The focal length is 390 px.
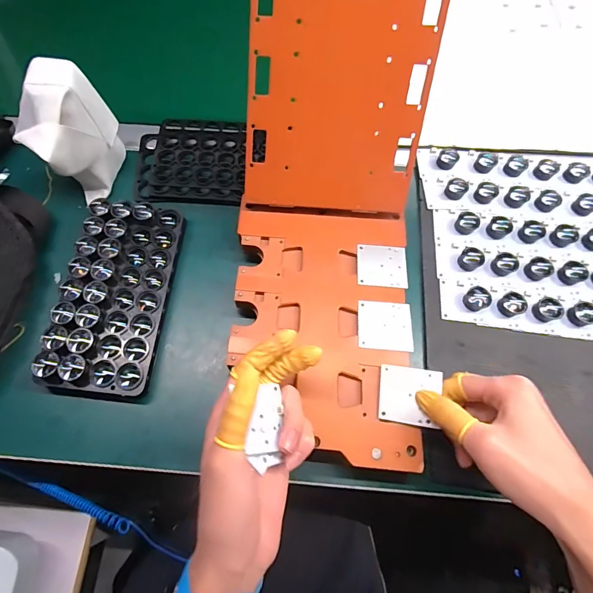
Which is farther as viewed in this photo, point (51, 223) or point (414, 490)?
point (51, 223)

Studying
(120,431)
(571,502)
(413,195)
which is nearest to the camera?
(571,502)

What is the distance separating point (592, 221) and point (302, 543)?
47.3 centimetres

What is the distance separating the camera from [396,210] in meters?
0.395

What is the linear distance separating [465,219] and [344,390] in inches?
8.99

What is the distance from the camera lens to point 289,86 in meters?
0.332

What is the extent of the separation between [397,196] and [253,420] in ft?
0.832

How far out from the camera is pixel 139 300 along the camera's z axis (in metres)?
0.365

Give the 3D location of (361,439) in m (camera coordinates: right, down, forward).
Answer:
(0.051, 0.113, 0.326)

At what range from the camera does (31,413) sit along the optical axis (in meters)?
0.332

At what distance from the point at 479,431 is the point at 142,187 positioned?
1.313 ft

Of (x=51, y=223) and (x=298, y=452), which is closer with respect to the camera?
(x=298, y=452)

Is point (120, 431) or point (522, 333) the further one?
point (522, 333)

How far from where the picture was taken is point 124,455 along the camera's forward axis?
0.335 metres

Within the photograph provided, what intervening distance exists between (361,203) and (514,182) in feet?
0.680

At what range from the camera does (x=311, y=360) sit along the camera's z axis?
0.923ft

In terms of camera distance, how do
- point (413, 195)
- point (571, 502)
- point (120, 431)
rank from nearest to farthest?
1. point (571, 502)
2. point (120, 431)
3. point (413, 195)

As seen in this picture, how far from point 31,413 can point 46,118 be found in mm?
270

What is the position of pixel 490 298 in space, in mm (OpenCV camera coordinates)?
(186, 0, 396)

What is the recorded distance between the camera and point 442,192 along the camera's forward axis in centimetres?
45.2

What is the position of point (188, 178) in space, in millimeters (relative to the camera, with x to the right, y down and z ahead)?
(-127, -140, 432)

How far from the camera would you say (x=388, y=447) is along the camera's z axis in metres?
0.326

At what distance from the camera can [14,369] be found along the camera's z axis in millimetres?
339
